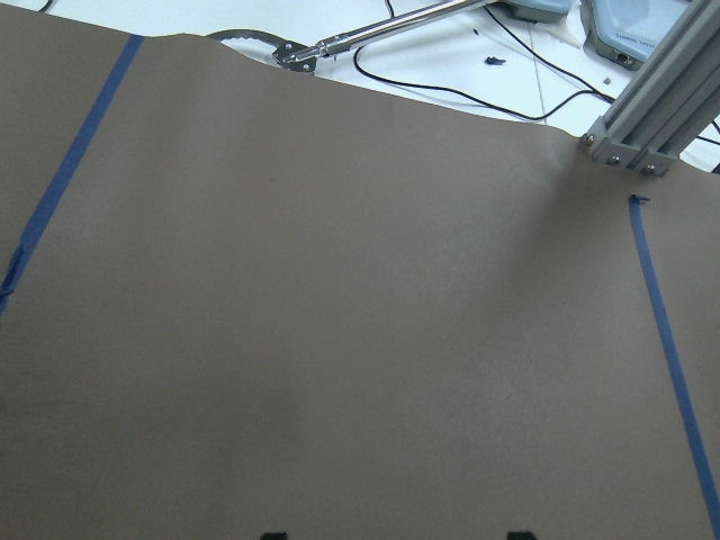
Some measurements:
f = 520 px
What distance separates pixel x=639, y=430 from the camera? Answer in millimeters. 294 millimeters.
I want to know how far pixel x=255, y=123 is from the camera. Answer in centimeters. 34.3 centimeters.
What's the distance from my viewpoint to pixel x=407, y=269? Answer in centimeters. 30.9 centimeters.
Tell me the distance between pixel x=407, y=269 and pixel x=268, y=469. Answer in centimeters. 13.5 centimeters.
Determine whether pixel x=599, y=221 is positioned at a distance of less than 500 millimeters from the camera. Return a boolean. True
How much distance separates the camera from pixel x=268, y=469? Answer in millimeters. 238 millimeters.
